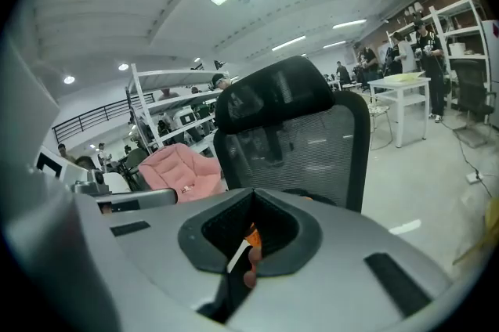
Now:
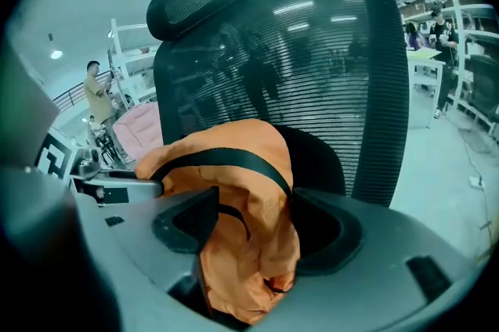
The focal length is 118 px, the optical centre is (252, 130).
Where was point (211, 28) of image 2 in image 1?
[267, 134]
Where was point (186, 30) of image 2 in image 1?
[246, 129]
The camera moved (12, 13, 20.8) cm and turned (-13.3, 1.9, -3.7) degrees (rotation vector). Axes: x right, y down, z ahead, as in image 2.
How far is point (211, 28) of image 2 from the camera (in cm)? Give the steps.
Same point in image 1: (267, 134)
Lens distortion: too large to triangulate
Estimated depth ~ 18.7 cm
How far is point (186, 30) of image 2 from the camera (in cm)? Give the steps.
Same point in image 1: (246, 129)
Lens distortion: too large to triangulate
Estimated depth ~ 20.2 cm
